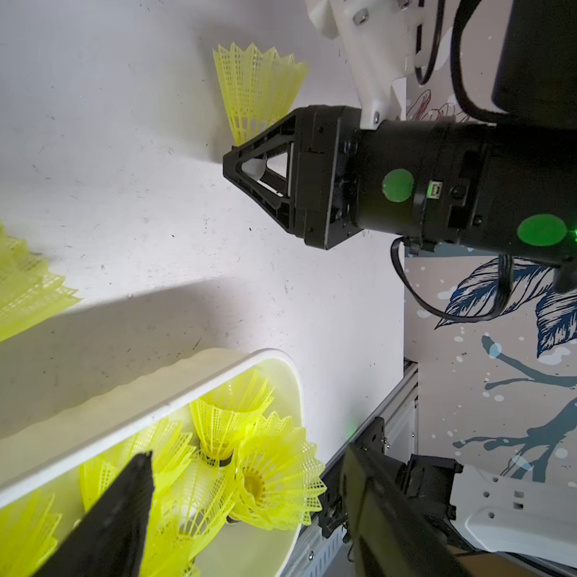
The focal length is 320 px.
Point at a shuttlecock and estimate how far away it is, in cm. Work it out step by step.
Pixel: (262, 79)
Opposite edges: (223, 97), (305, 76)
Size in the image = √((305 - 223)² + (97 - 76)²) = 85 px
Real size ≈ 5.6 cm
Distance = focal length · real size / size in the image = 320 · 5.6 / 85 = 21.1 cm
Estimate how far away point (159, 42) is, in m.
0.209
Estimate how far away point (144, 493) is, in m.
0.081
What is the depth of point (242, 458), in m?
0.230
